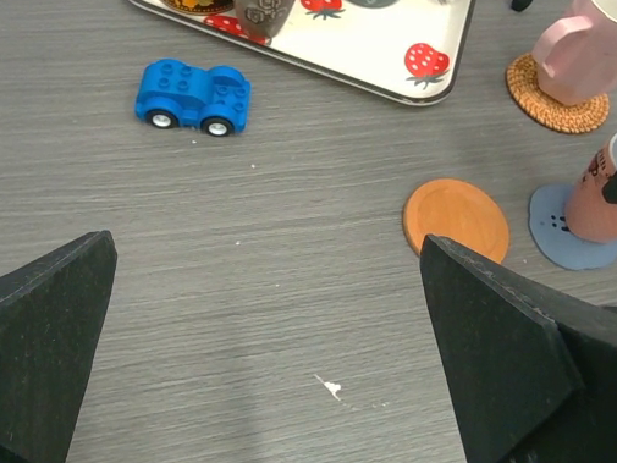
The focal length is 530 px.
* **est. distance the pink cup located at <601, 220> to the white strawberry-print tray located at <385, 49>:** 255 mm.
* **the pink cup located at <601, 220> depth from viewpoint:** 417 mm.
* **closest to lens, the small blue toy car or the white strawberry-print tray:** The small blue toy car.
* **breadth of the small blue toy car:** 51 mm.
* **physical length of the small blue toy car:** 93 mm.
